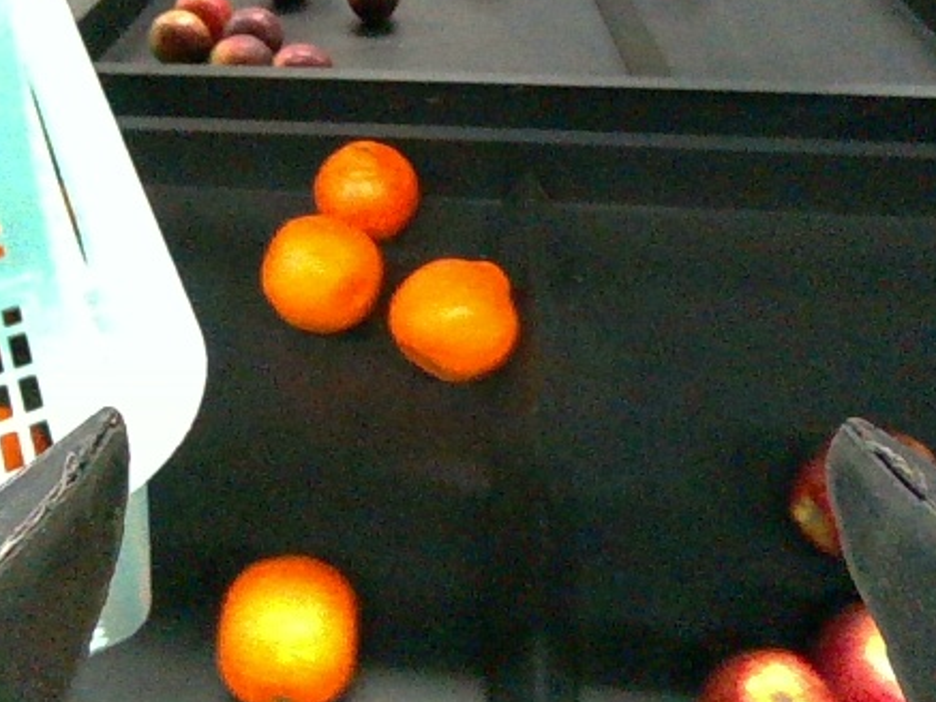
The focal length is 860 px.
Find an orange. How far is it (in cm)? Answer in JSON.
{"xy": [290, 608], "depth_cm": 45.0}
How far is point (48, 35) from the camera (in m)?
0.277
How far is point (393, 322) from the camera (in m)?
0.647
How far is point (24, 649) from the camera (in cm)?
7.8
